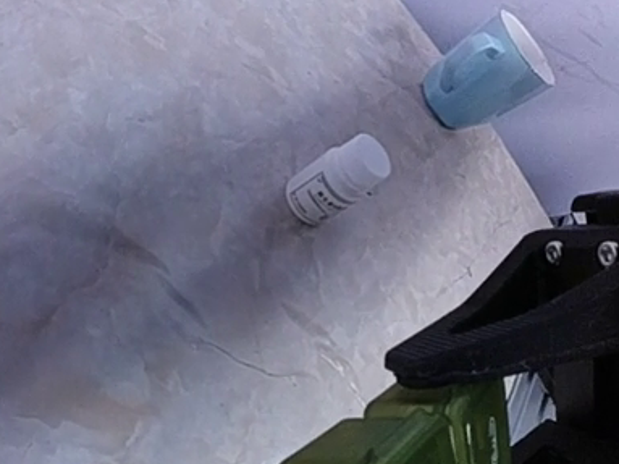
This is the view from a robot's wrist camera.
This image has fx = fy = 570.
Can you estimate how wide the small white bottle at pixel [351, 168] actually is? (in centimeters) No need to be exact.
about 3 cm

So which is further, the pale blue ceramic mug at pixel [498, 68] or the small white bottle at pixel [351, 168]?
the pale blue ceramic mug

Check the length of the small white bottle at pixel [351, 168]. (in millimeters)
about 64 mm

